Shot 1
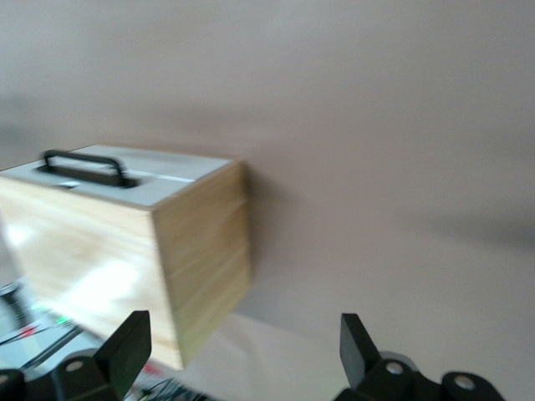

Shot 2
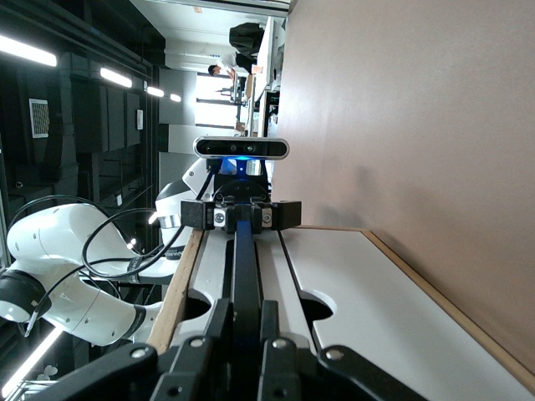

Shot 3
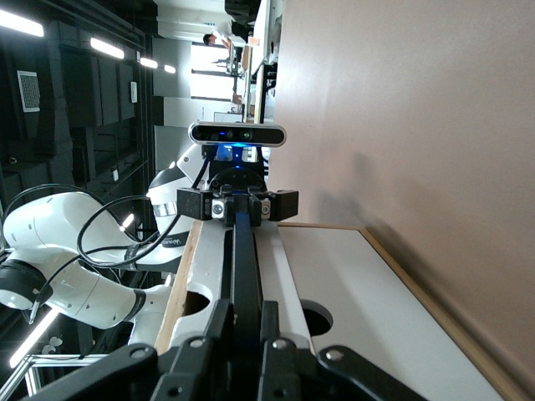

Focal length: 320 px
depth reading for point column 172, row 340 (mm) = 148
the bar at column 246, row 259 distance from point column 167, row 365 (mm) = 91
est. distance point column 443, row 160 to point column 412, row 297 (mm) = 116
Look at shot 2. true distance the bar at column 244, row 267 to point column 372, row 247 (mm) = 191
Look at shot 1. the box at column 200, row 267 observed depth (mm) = 470
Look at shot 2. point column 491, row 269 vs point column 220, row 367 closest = point column 220, row 367
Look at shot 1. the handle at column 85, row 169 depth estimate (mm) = 486
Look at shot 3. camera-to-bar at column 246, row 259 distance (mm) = 196
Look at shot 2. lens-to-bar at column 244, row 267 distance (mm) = 199
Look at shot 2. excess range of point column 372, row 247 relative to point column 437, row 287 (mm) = 80
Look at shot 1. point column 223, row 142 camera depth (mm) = 527
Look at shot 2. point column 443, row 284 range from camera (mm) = 256
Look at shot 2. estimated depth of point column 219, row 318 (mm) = 138
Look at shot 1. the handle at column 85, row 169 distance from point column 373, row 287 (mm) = 481
